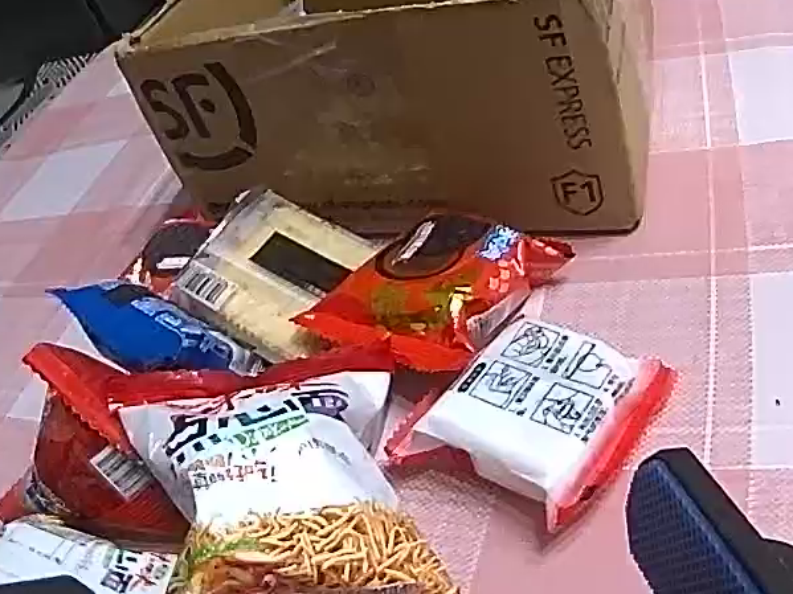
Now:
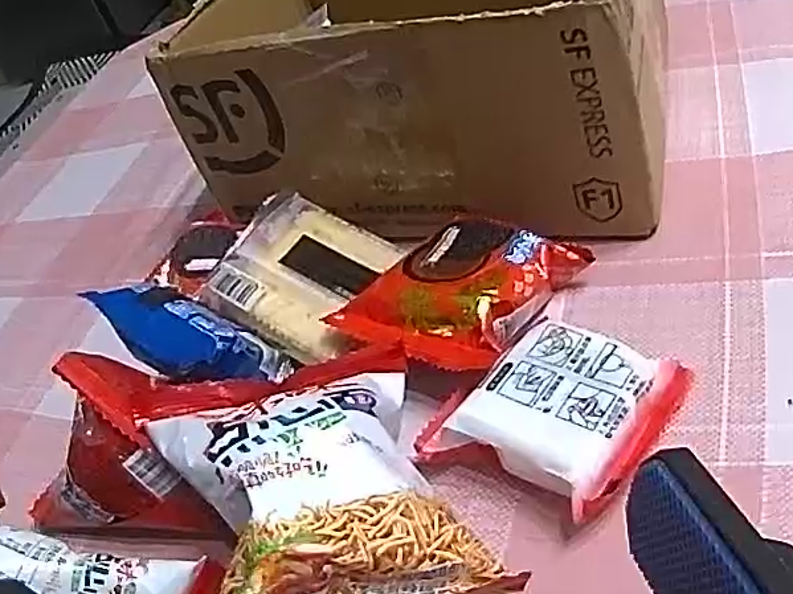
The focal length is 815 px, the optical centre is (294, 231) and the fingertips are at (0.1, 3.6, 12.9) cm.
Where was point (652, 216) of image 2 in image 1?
[634, 209]
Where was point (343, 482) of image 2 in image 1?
[295, 490]
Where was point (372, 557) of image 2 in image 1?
[317, 571]
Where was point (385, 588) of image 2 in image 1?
out of view
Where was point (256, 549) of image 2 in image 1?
[197, 553]
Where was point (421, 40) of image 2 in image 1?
[393, 29]
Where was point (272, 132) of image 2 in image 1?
[243, 127]
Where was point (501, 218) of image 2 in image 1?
[478, 213]
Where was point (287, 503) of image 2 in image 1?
[234, 508]
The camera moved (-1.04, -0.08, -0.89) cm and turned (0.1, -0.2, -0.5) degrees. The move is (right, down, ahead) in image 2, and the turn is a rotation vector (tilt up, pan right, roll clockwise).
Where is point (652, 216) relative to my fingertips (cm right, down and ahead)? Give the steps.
In image 1: (634, 209)
Lens distortion: too large to triangulate
Depth ≈ 30.0 cm
Right of the camera ≈ 14.1 cm
Down from the camera ≈ -0.6 cm
Offset = (right, down, depth) - fingertips = (14.1, -0.6, 30.0) - (0.1, 3.6, 12.9) = (14.0, -4.2, 17.1) cm
Would closing now pinch that exact spot? no
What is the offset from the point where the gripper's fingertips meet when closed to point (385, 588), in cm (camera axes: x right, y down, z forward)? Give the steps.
In image 1: out of view, so can't triangulate
Depth ≈ 20.4 cm
Right of the camera ≈ 2.5 cm
Down from the camera ≈ 9.6 cm
Offset = (right, down, depth) - fingertips = (2.5, 9.6, 20.4) - (0.1, 3.6, 12.9) = (2.4, 6.0, 7.5) cm
Would closing now pinch that exact spot? no
